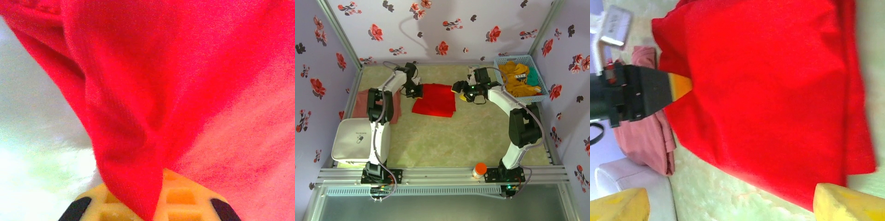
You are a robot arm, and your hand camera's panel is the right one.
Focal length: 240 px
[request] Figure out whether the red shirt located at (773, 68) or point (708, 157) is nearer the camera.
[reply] The red shirt located at (773, 68)
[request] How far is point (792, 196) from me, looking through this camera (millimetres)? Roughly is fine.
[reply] Approximately 208 millimetres
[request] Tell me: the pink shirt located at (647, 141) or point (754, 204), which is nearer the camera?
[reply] Point (754, 204)
